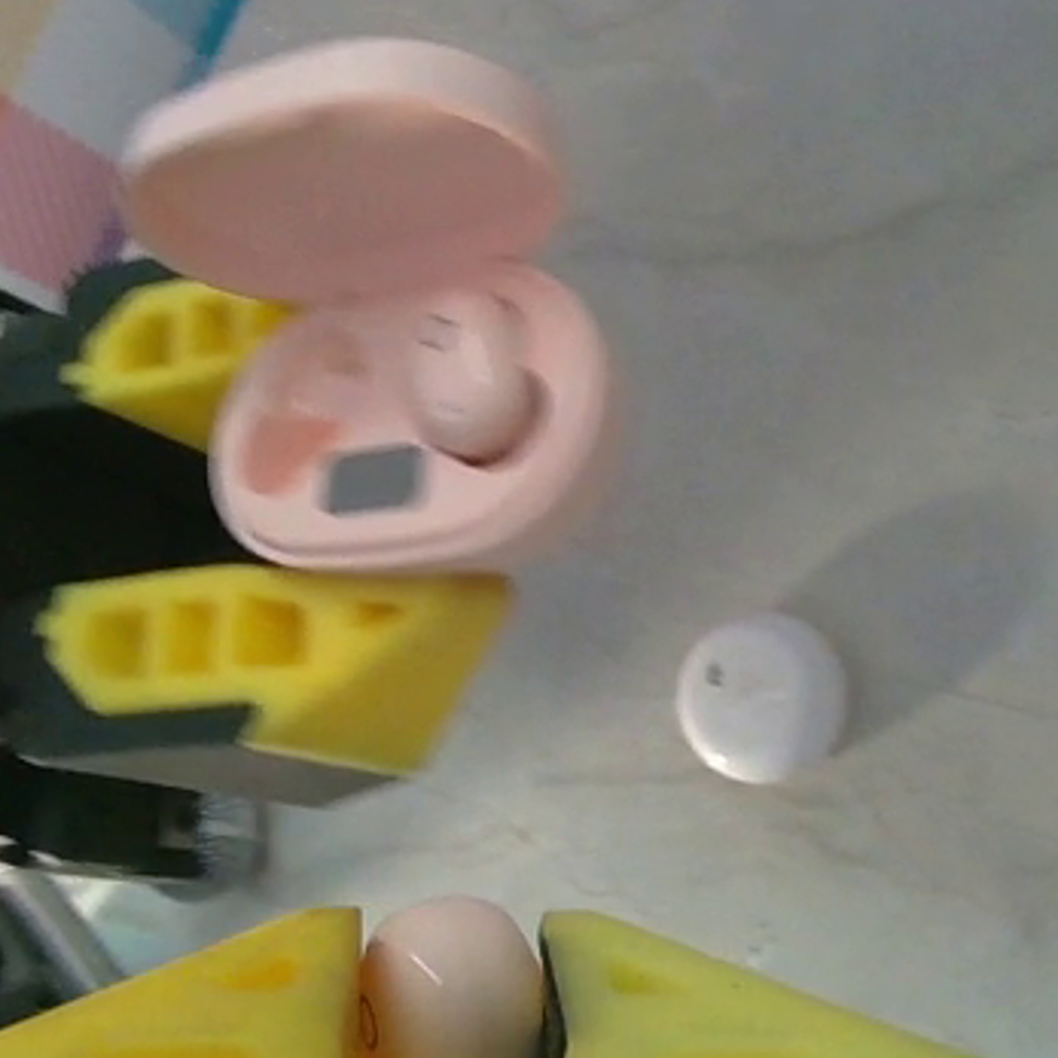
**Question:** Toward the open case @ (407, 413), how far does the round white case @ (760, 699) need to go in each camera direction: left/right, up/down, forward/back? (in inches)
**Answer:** left: 3.7, up: 2.5, back: 7.3

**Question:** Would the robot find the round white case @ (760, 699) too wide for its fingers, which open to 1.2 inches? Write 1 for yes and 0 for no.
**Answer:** 1

